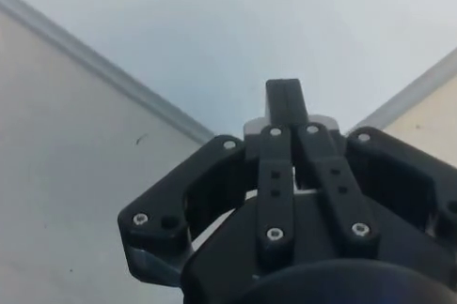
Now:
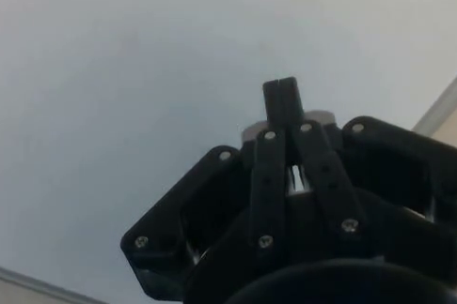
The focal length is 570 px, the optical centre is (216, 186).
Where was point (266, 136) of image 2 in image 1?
moved
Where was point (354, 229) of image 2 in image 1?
moved
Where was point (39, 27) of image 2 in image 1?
out of view
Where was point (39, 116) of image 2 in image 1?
out of view
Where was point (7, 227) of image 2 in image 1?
out of view
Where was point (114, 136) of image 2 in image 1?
out of view
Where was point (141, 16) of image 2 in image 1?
out of view
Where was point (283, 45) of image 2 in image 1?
out of view
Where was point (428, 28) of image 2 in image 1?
out of view
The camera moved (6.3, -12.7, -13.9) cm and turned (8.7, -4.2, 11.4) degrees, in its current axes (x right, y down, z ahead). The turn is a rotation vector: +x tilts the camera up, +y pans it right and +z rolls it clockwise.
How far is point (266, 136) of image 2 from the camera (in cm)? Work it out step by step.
Same point in image 1: it moved, so can't triangulate
Depth: about 17.8 cm
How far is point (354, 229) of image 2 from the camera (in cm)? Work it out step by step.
Same point in image 1: it moved, so can't triangulate
Depth: about 13.2 cm
